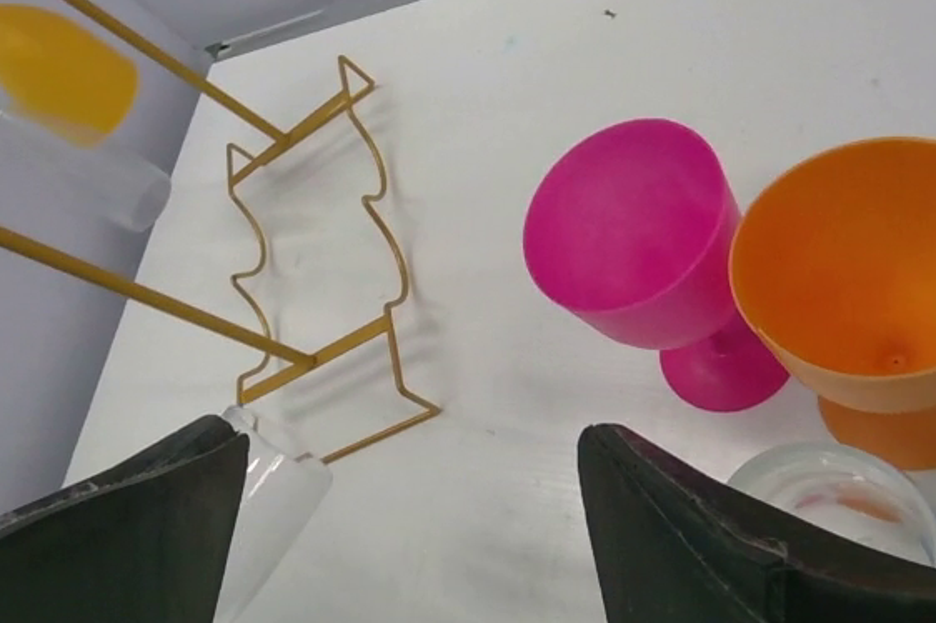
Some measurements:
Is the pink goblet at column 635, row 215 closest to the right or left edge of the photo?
Right
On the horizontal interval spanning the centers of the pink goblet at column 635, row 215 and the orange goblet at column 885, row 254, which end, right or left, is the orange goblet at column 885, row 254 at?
Right
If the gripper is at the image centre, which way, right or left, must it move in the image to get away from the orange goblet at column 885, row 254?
Left
